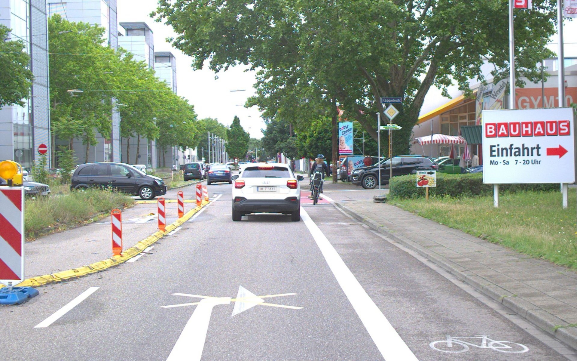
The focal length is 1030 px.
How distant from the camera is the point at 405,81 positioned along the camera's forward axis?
185 feet

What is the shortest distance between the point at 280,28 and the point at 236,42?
2848mm

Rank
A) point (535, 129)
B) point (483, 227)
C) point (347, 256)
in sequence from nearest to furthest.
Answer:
point (347, 256) → point (483, 227) → point (535, 129)

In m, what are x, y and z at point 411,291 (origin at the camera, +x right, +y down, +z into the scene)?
(1.47, 1.35, 12.14)

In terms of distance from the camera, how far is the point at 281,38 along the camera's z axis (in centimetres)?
6061

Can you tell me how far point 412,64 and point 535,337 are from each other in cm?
4363

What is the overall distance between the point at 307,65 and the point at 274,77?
7.59 meters

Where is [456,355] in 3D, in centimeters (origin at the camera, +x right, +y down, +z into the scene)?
(137, 143, 831)

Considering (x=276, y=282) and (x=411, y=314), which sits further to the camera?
(x=276, y=282)

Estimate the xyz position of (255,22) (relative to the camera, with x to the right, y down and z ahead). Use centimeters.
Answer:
(-157, -768, 5165)

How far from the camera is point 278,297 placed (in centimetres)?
1161

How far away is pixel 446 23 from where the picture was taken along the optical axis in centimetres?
5018

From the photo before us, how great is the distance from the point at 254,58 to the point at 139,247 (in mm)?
36794

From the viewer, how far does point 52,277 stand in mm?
14024

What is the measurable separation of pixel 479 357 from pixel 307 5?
4040 cm

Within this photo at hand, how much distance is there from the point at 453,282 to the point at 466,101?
5973 cm

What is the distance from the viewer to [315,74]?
198ft

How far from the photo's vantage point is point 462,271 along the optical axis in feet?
45.2

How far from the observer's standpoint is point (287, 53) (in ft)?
179

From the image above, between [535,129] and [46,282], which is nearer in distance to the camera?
[46,282]

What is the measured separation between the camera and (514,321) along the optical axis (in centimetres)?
998

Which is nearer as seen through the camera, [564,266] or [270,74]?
[564,266]

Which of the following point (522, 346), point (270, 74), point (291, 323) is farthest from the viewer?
point (270, 74)
